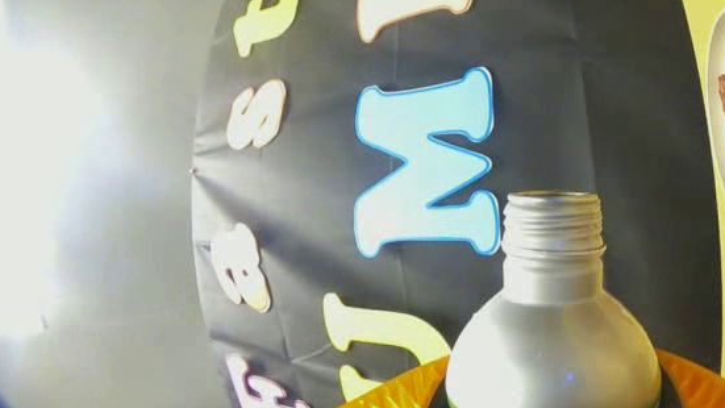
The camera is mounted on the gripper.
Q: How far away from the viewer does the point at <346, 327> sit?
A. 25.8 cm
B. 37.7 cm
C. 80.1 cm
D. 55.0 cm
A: C. 80.1 cm
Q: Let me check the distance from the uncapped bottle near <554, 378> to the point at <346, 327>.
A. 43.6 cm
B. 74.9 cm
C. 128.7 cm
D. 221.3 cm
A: B. 74.9 cm
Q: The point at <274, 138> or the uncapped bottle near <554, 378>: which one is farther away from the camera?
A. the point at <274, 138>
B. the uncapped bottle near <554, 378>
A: A. the point at <274, 138>
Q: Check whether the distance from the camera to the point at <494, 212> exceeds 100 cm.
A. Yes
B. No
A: B. No
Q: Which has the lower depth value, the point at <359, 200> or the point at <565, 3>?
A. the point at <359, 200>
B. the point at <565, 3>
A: B. the point at <565, 3>
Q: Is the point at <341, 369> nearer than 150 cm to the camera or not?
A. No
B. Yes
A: B. Yes
